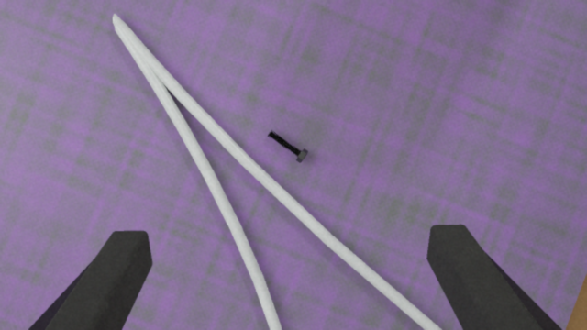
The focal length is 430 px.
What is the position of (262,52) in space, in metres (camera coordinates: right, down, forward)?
(-0.011, -0.042, 0.162)

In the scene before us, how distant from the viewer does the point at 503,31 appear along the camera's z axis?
0.167 metres

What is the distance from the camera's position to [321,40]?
16.3 centimetres

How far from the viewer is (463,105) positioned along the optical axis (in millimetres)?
165

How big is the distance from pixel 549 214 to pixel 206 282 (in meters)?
0.133

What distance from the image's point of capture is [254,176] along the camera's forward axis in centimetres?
15.8

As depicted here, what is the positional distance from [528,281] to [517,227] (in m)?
0.021

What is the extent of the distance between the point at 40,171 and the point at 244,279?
8.4 centimetres

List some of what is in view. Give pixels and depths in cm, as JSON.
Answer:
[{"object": "bolt", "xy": [289, 147], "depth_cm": 15.8}]

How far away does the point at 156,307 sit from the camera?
158mm

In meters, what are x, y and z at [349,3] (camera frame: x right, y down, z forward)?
(0.021, -0.061, 0.164)

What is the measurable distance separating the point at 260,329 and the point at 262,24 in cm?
11.3

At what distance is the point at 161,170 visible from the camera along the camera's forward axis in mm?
159

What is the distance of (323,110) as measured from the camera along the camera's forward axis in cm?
16.3

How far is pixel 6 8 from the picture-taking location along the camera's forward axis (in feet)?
0.517
